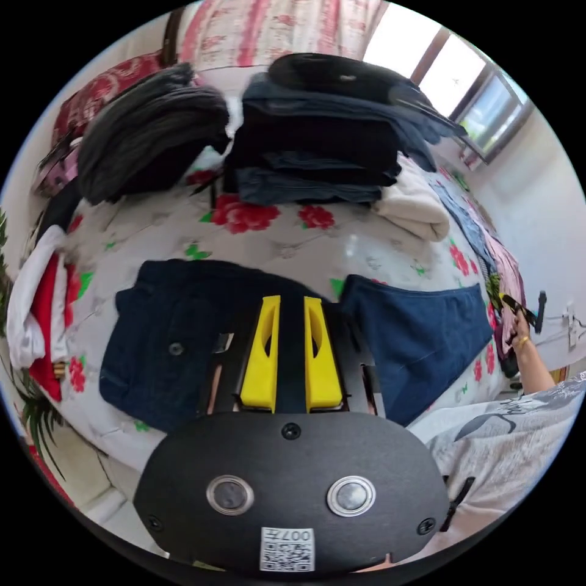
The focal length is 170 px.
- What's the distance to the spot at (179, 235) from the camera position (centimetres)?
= 30.0
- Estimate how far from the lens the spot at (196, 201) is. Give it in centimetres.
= 33.4
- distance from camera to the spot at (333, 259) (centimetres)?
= 35.0
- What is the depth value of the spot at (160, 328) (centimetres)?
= 23.2
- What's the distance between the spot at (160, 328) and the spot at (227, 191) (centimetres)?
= 33.6
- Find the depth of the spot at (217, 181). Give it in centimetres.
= 36.0
